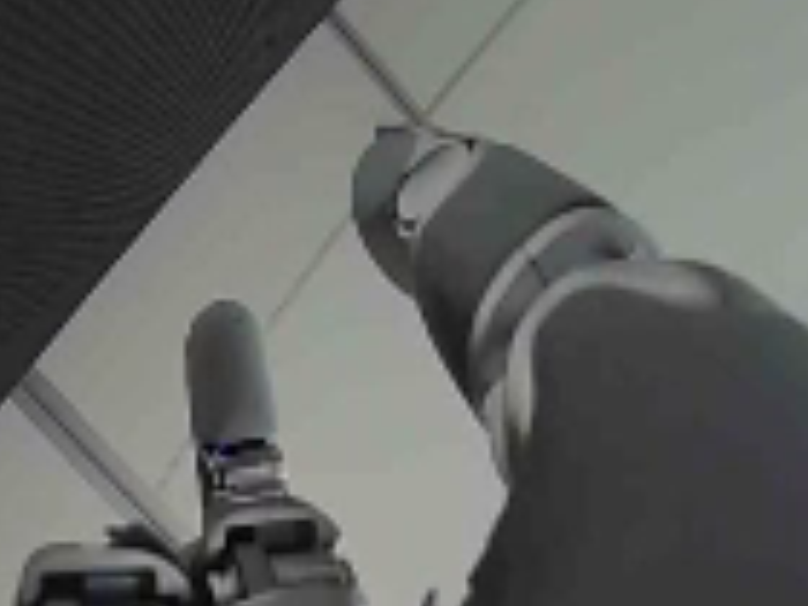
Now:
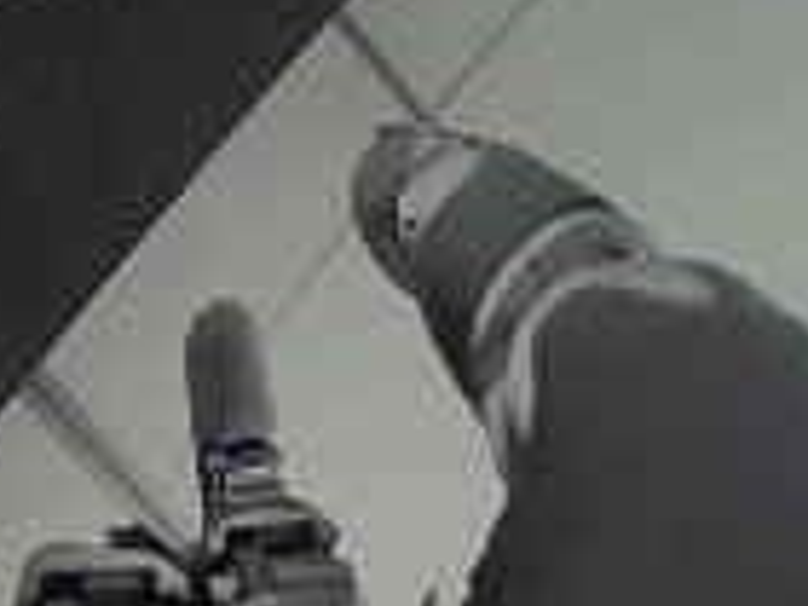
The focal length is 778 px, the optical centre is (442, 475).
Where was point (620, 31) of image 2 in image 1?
[613, 31]
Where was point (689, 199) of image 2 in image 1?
[685, 199]
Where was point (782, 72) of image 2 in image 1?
[775, 72]
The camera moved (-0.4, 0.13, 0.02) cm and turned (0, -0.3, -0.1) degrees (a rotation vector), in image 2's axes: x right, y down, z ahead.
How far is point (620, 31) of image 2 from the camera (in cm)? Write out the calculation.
Same point in image 1: (613, 31)
Lens distortion: too large to triangulate
Depth by eye ≈ 140.2 cm
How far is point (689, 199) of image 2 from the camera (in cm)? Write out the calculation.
Same point in image 1: (685, 199)
Lens distortion: too large to triangulate
Depth by eye ≈ 148.6 cm
